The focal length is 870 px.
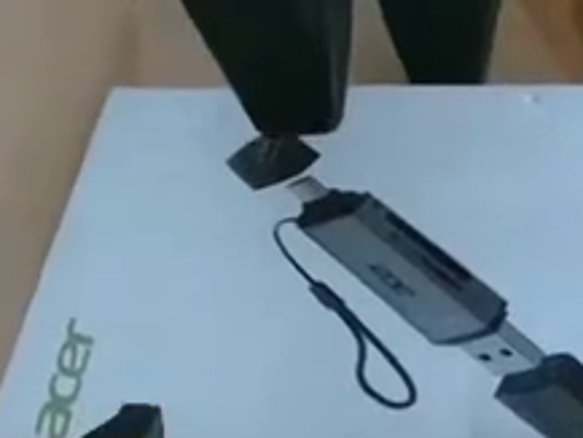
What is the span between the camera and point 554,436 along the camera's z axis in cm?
10.6

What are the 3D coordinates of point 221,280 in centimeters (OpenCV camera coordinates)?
(-1.0, 0.9, 12.9)

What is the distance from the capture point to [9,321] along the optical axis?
147mm

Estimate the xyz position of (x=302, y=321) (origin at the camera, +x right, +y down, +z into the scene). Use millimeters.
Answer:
(2, 14, 122)

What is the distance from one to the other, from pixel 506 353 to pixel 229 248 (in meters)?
0.044

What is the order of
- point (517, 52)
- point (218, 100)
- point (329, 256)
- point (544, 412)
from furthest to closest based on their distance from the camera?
point (517, 52) → point (218, 100) → point (329, 256) → point (544, 412)

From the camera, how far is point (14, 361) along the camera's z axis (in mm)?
125

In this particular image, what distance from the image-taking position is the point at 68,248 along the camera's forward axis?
0.451ft

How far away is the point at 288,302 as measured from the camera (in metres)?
0.124

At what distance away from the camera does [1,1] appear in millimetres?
223

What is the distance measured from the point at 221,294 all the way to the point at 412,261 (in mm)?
28

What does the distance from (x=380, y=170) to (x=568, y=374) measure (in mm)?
45

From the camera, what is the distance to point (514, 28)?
0.612ft

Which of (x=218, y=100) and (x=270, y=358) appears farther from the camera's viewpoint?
(x=218, y=100)

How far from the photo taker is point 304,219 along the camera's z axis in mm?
134

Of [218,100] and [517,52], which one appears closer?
[218,100]

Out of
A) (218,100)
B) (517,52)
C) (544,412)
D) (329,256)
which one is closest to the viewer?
(544,412)

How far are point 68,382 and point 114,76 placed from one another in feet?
0.298

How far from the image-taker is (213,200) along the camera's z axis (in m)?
0.140

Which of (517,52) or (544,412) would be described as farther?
(517,52)

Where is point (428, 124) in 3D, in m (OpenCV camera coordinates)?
(0.022, -0.015, 0.143)

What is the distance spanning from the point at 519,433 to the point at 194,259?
0.054 meters
